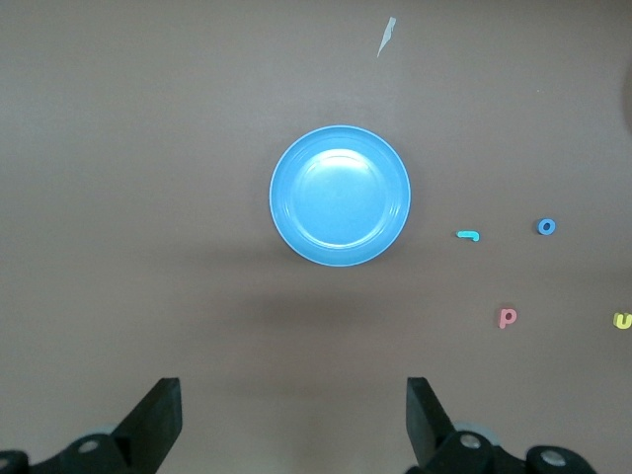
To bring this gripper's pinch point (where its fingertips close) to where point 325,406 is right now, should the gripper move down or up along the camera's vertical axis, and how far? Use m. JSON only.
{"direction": "down", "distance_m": 0.205}

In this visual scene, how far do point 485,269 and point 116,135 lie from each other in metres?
0.58

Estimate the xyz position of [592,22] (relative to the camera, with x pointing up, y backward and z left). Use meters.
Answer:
(0.301, -0.522, -0.376)

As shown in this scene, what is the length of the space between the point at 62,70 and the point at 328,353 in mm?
559

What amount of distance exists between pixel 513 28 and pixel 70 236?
70.0cm

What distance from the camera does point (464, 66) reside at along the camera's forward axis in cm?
53.0

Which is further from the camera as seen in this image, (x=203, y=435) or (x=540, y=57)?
(x=203, y=435)

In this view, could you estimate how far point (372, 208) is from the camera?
0.55 m

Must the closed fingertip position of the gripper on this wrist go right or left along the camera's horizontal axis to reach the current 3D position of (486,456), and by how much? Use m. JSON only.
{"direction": "right", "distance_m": 0.053}

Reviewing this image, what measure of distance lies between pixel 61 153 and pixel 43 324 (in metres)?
0.27

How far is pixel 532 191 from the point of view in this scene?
1.839ft

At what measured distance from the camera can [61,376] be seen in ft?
1.98

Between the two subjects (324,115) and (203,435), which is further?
(203,435)

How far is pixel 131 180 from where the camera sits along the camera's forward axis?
55.2 cm

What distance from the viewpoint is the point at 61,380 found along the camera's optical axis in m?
0.60

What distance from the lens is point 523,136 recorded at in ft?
1.80

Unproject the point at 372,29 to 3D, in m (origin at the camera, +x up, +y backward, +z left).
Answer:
(0.291, -0.521, -0.074)

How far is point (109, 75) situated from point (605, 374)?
0.88 m

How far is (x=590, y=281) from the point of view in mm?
586

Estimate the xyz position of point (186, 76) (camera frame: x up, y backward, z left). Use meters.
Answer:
(0.229, -0.529, 0.185)

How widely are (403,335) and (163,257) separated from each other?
1.266ft

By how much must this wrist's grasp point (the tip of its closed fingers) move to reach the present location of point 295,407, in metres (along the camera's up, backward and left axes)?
(-0.206, -0.452, 0.027)

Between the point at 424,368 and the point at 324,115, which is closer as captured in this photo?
the point at 324,115

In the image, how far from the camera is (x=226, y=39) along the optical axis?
52.1 centimetres

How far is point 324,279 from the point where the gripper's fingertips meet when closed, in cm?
41.7
